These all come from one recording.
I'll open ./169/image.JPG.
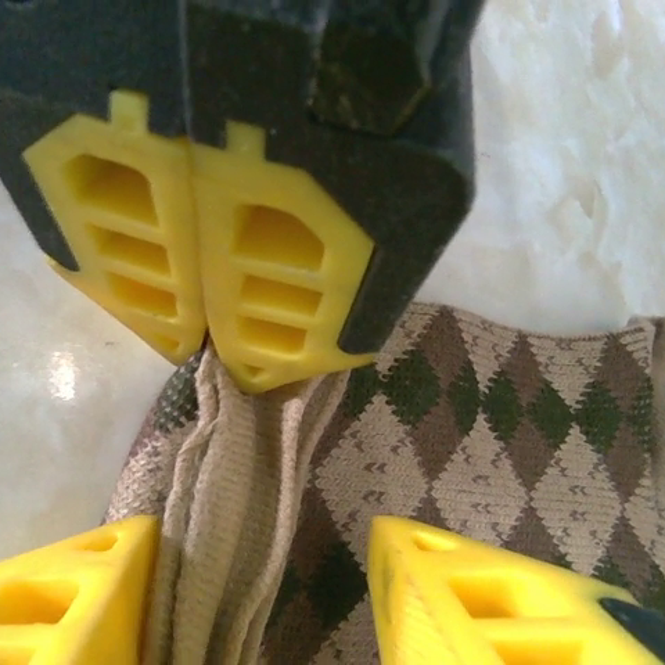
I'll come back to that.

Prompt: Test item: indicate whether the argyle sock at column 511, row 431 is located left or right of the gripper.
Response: right

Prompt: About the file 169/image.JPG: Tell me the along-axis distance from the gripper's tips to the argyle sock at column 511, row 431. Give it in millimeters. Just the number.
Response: 35

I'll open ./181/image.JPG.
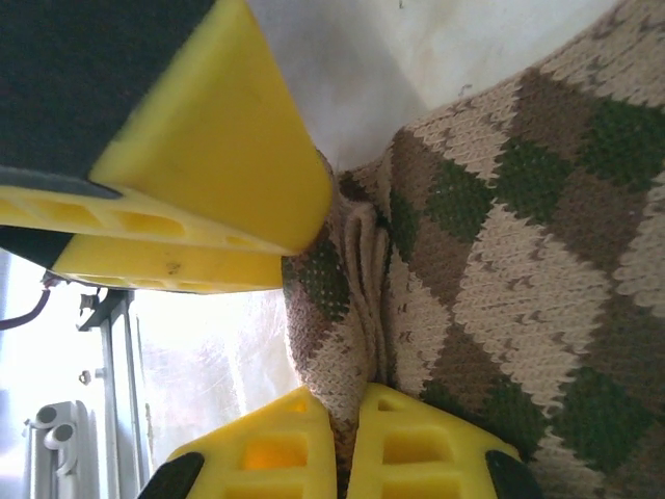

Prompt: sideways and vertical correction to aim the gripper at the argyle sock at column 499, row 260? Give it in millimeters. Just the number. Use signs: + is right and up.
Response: [29, 40]

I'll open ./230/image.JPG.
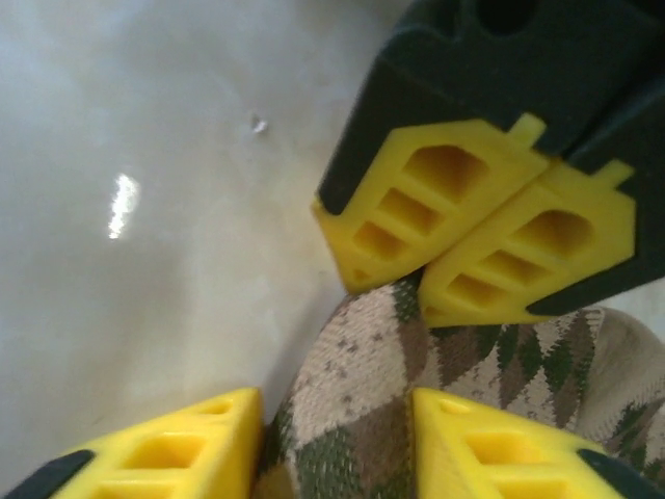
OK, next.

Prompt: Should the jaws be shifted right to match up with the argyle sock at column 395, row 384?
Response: Yes

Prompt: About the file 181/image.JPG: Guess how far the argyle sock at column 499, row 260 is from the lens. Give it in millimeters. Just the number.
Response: 73

